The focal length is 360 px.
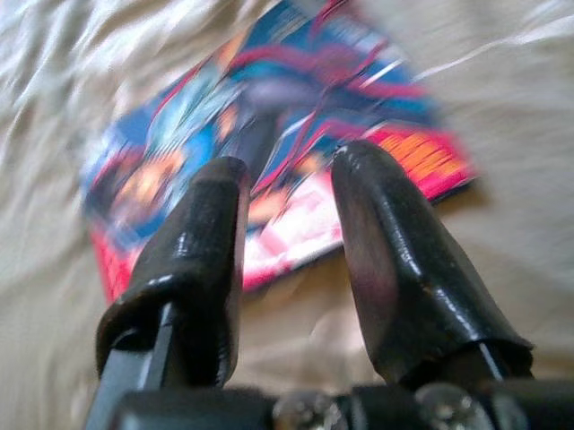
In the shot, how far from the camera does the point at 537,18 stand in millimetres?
176

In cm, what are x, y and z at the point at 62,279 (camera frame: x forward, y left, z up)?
(24.5, 15.0, -4.6)

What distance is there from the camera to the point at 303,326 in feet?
0.595

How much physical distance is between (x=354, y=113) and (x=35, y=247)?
239mm

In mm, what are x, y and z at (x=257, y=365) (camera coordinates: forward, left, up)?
(185, 13, -79)

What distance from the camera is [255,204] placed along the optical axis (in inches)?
7.90

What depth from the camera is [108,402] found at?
5.8 cm

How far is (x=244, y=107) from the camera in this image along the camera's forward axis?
222 millimetres

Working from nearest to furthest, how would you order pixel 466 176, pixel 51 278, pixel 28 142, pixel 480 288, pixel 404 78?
pixel 480 288, pixel 466 176, pixel 404 78, pixel 51 278, pixel 28 142

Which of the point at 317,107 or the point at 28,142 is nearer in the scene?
the point at 317,107

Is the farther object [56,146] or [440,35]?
[56,146]

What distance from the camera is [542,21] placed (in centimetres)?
17.5

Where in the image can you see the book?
[287, 107]

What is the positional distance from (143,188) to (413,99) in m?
0.171

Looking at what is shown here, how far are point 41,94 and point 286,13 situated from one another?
0.217 metres

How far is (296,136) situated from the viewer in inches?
7.95

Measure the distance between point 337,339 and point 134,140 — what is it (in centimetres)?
18.6

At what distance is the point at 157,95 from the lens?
0.253 metres
